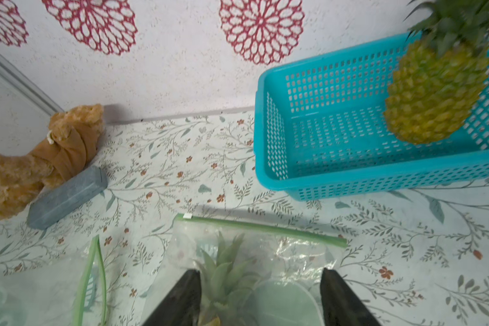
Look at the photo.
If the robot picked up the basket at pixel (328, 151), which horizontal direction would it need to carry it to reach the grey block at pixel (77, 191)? Left
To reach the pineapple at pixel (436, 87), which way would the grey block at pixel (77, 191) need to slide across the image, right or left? Right
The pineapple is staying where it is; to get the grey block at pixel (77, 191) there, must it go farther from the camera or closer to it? Closer
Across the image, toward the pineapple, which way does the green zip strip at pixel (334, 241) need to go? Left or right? Right
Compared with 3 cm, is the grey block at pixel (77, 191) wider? Yes
